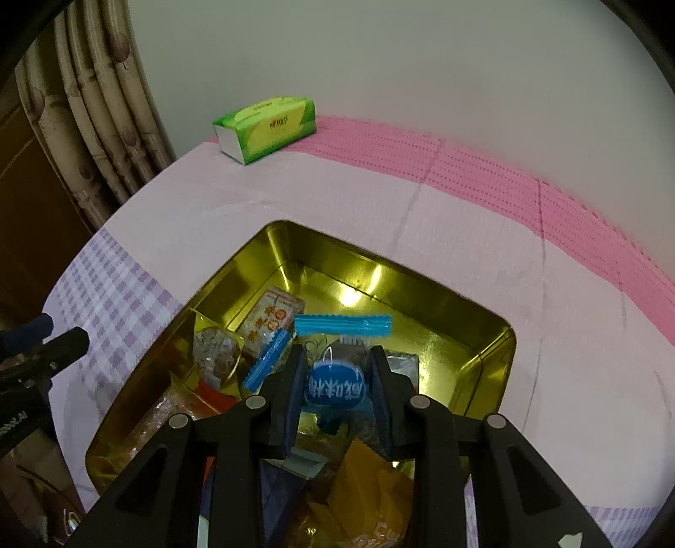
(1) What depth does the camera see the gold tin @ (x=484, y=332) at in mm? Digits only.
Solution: 140
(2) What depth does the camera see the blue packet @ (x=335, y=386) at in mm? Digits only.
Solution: 96
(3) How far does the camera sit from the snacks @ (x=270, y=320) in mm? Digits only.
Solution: 162
